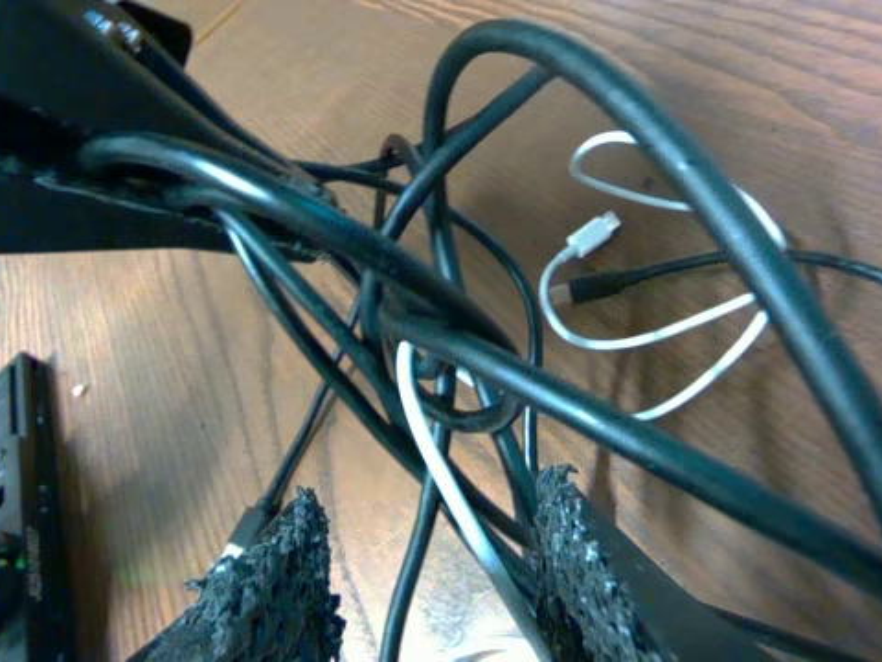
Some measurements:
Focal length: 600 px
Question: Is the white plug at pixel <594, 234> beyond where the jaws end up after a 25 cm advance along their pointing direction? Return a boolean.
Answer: false

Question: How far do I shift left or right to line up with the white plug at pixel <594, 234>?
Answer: 76 mm right

